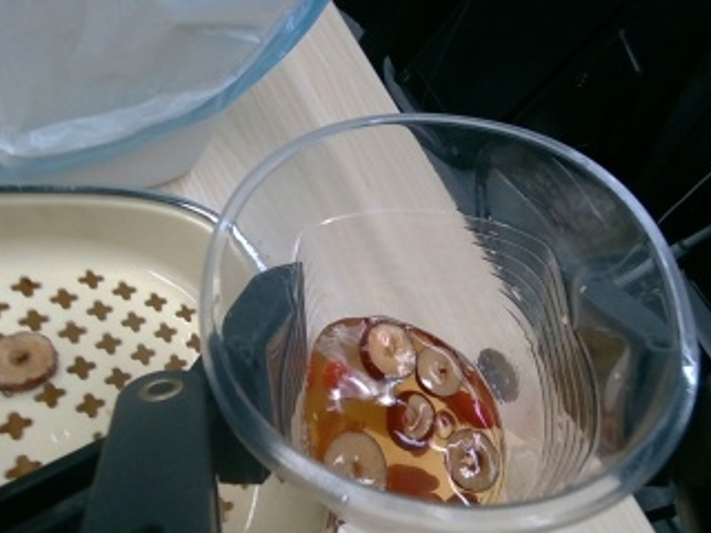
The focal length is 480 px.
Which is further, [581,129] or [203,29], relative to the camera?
[581,129]

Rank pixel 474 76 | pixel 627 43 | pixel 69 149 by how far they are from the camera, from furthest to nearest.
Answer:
1. pixel 474 76
2. pixel 627 43
3. pixel 69 149

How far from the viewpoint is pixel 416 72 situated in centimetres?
177.0

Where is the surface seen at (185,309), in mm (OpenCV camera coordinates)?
(-64, 16, 186)

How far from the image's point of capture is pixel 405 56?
1.754 m

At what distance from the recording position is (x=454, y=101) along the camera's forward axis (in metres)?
1.744

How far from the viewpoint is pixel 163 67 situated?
8.31 inches

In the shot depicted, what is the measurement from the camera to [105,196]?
0.164m

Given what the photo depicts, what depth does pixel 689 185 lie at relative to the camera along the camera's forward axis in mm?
1618

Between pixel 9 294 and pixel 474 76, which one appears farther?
pixel 474 76

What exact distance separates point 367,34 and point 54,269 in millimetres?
1743

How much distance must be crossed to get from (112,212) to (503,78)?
1.654 m

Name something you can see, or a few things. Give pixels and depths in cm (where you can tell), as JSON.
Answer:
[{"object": "strainer", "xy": [9, 267], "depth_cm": 16.0}, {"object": "glass", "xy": [445, 334]}, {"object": "bin", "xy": [136, 114], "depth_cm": 23.1}]

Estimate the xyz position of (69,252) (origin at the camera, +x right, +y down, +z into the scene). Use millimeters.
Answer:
(-97, -5, 169)

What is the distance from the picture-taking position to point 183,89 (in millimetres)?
232

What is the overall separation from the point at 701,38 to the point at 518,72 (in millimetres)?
550

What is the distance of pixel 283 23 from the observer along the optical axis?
0.764 feet

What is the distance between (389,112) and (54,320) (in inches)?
18.30
